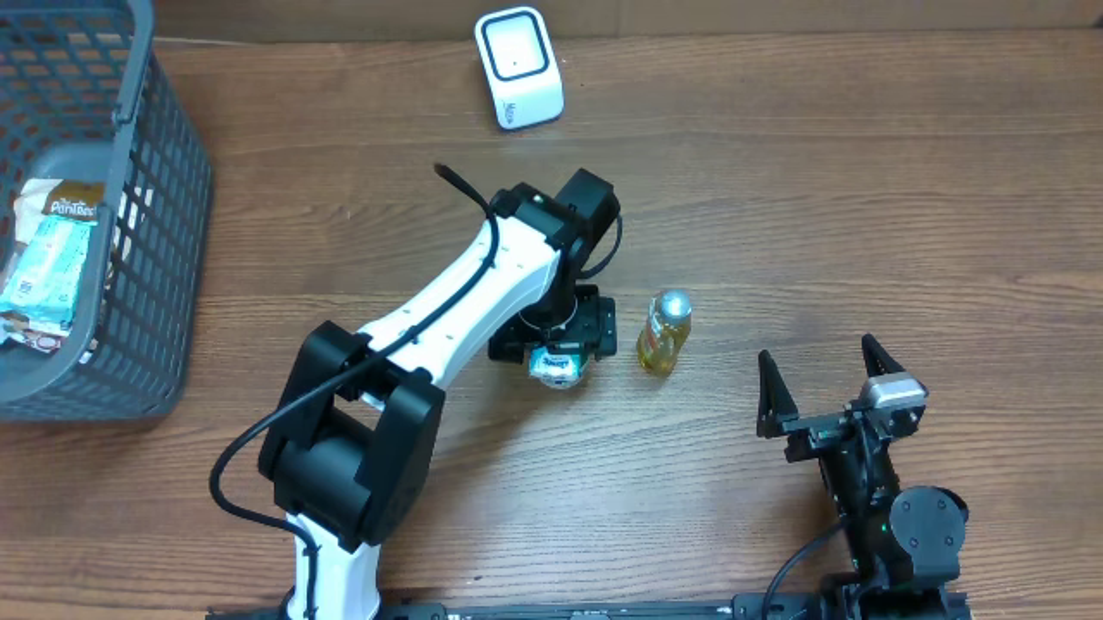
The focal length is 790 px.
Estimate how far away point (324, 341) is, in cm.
47.5
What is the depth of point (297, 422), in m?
0.486
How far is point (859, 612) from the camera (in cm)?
64.0
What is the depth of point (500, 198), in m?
0.618
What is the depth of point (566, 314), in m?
0.745
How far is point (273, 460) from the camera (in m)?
0.499
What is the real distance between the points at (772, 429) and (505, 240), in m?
0.299
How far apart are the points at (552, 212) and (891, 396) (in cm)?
36.4
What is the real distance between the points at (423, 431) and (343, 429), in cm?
7.1
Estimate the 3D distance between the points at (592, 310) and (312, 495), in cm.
36.7
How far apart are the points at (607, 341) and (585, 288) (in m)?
0.059
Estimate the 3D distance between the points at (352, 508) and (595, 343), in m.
0.358
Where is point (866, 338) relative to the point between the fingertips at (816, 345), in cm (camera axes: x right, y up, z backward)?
4.8, 0.7, 0.0
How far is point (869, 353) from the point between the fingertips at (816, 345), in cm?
5.1
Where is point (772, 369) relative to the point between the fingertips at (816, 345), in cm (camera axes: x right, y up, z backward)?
-4.8, -2.1, 2.4
